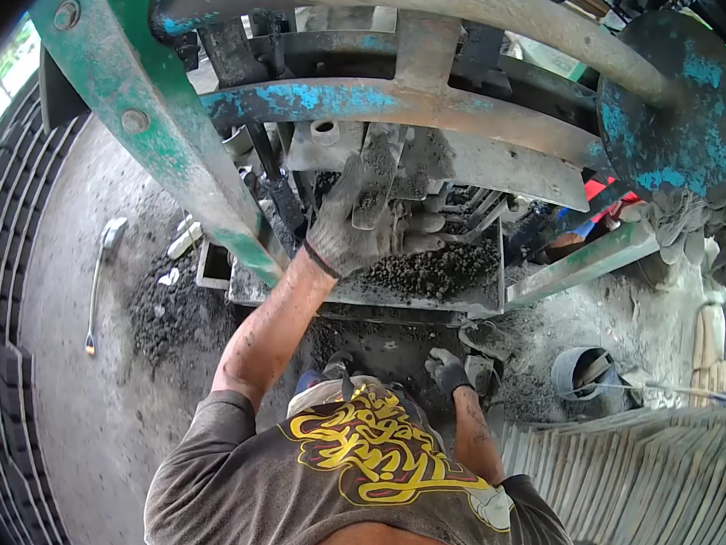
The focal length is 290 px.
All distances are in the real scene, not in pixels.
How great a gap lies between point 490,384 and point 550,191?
116.7 cm

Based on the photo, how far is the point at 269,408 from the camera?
4.209 ft

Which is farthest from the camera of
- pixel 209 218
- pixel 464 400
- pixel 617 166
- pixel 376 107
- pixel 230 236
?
pixel 464 400

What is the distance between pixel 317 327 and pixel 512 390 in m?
1.041

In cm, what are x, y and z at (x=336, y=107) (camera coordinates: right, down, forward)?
(-3.6, -21.2, 33.0)

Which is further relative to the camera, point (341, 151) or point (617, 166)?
point (341, 151)

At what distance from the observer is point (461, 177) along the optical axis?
1.185ft

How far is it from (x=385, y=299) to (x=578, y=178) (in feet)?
1.801

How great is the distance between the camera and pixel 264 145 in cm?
49.6

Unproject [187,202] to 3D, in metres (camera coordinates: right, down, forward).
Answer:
(-0.224, -0.091, 0.314)

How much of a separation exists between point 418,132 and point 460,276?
20.16 inches

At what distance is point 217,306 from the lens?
1.393 meters

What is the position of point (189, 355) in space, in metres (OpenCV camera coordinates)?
(-0.952, 0.436, 1.330)

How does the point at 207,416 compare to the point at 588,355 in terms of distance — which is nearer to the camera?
the point at 207,416

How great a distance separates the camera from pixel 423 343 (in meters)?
1.393

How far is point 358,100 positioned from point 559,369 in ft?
4.786

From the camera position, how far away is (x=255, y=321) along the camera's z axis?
14.23 inches

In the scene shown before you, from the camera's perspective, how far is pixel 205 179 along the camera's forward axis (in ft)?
0.886

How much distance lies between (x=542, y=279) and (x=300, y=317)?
1.811 ft

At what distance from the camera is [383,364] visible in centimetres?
135.8

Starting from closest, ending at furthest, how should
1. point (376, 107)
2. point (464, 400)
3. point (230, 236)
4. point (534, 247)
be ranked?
point (376, 107) < point (230, 236) < point (464, 400) < point (534, 247)

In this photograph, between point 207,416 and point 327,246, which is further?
point 327,246

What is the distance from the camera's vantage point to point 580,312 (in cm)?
136.3
